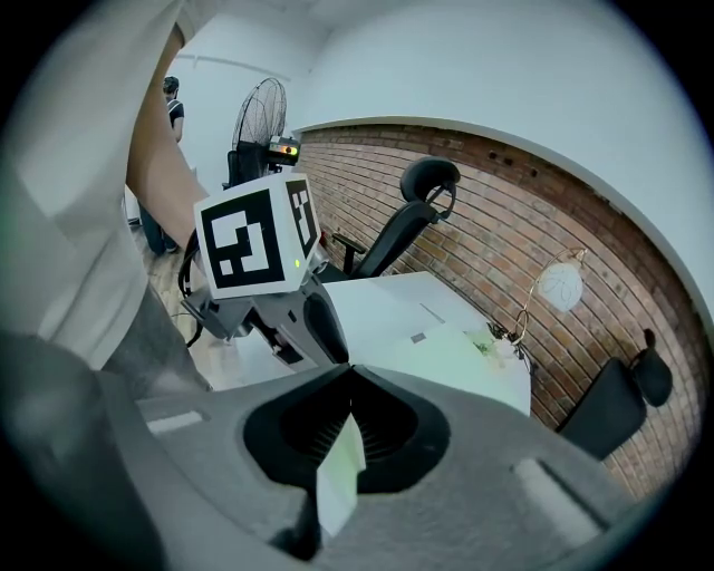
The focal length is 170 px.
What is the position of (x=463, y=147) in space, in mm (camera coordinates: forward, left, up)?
(587, -521, 634)

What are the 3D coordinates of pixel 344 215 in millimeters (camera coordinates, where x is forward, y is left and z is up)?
(1286, 72, 525)

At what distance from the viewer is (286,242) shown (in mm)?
85

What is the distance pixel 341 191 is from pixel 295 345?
4.587ft

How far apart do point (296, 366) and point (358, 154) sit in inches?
55.59

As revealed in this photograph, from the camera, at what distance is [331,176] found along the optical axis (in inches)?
53.43

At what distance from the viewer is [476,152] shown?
1.803ft

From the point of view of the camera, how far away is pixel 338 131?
4.014 ft

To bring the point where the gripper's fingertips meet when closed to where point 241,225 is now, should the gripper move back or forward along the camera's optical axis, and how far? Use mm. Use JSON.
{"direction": "back", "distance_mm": 24}

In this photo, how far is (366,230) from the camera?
112.0 centimetres

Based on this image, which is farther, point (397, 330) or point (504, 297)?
point (504, 297)

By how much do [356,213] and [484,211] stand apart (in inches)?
32.46

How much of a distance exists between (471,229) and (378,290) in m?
0.544

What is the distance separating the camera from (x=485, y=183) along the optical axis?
0.558 m

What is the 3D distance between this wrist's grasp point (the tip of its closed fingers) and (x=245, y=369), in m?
0.175

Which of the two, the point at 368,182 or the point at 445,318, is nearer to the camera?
the point at 445,318

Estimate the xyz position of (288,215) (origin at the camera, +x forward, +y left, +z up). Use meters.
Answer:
(0.085, 0.035, 0.036)

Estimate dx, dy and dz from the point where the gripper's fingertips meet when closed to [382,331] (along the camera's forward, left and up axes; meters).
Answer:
(0.237, -0.068, -0.052)

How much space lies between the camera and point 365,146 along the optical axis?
3.386 ft

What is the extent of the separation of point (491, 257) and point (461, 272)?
150 mm

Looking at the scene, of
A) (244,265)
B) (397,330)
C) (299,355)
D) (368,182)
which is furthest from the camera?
(368,182)

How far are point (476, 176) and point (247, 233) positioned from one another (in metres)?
0.901

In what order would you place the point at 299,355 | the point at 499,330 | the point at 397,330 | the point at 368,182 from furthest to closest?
1. the point at 368,182
2. the point at 499,330
3. the point at 397,330
4. the point at 299,355

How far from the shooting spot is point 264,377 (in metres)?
0.193

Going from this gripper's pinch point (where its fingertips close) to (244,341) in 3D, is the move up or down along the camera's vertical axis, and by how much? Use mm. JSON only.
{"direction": "down", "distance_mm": 38}

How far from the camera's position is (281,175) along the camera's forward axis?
79mm
